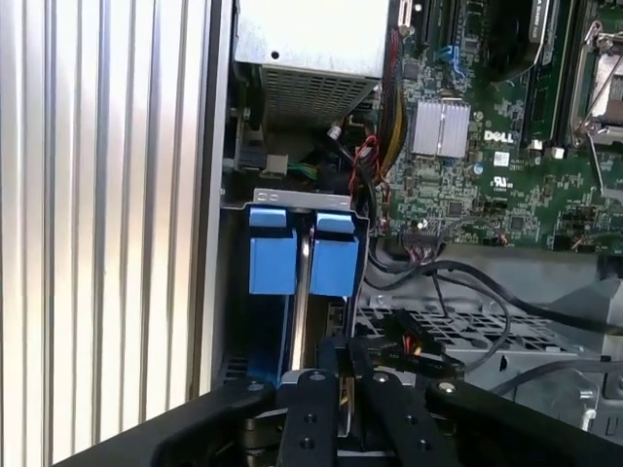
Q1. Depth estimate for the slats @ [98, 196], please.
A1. 31.7 cm

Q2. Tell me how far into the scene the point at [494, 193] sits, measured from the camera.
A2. 32.8 cm

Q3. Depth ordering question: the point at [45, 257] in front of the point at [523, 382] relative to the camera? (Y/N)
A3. N

